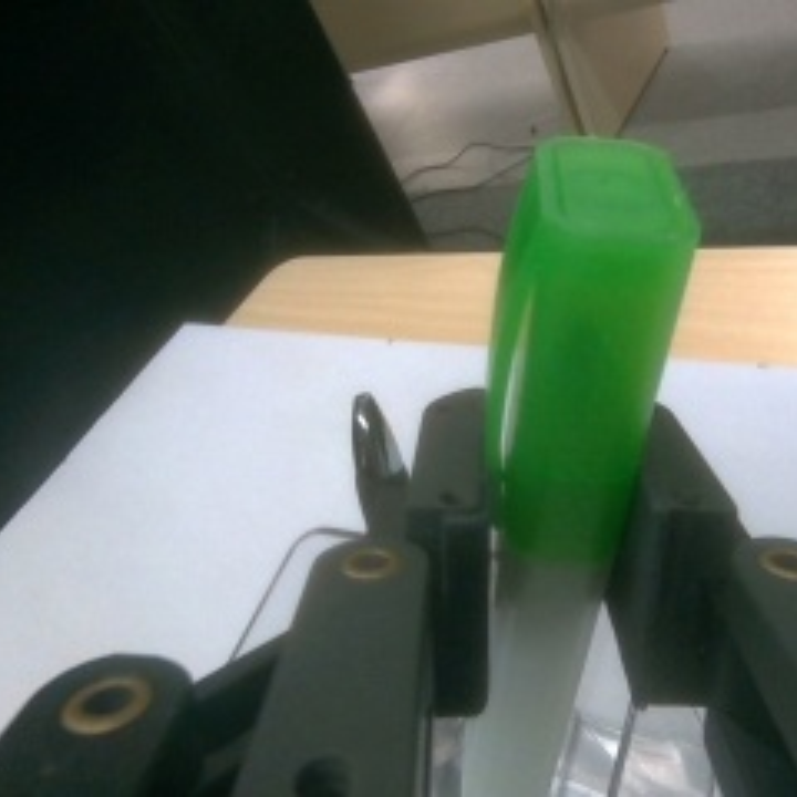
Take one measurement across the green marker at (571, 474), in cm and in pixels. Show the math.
Physical size ≈ 1.7 cm
Endpoints: (491, 453), (632, 490)
Size in the image = √((632 − 491)² + (490 − 453)²) = 146 px
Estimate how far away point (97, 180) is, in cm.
117.1
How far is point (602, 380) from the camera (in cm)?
7.6
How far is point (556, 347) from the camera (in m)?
0.075
